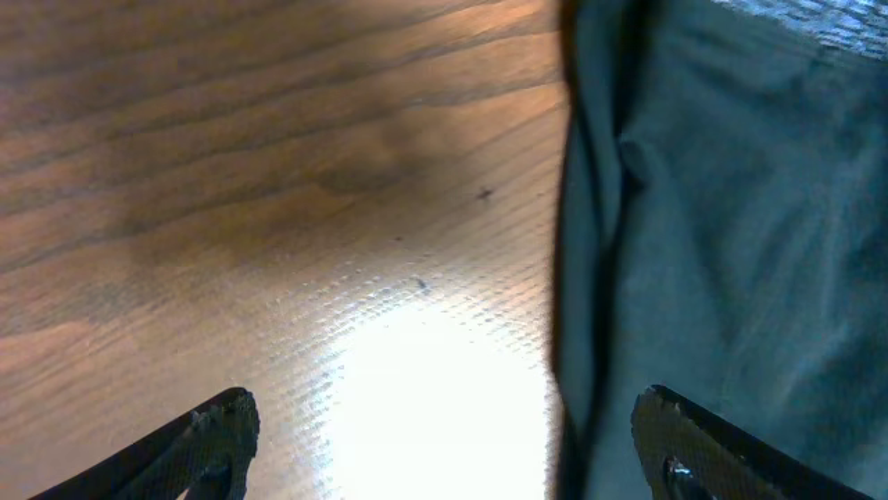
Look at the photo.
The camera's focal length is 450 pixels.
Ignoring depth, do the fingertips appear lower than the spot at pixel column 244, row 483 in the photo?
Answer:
no
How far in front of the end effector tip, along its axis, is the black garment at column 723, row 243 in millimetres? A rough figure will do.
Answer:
about 94 mm
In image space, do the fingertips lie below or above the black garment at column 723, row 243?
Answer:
below
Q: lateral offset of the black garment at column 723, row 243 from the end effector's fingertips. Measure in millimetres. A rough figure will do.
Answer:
113 mm right
